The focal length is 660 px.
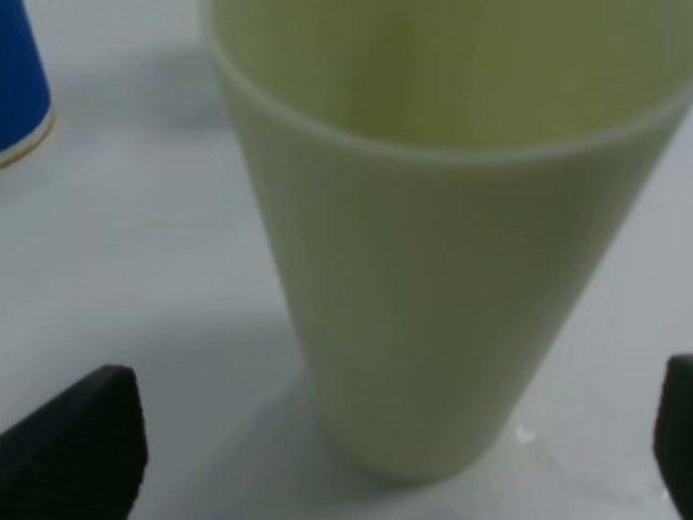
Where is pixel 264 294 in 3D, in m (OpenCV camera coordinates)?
(-0.030, 0.014, 0.244)

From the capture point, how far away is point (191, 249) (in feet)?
0.85

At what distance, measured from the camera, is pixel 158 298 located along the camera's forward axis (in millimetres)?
242

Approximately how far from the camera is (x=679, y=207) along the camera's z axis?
27.6 cm

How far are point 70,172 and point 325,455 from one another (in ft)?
0.57

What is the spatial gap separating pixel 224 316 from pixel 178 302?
1.9 cm

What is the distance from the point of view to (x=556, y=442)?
0.20m

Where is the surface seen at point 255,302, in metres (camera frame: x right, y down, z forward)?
(-0.033, 0.017, 0.241)

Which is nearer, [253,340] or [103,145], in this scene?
[253,340]

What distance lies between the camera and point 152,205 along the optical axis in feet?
0.91

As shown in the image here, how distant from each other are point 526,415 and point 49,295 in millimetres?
173

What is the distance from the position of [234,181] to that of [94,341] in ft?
0.31

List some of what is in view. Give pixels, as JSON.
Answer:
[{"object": "pale green cup", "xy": [433, 239]}]

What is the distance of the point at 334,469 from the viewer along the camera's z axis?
19.8 cm

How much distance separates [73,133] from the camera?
0.31m

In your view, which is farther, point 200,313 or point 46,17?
point 46,17

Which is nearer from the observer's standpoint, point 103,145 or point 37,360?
point 37,360

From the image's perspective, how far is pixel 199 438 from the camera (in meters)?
0.20
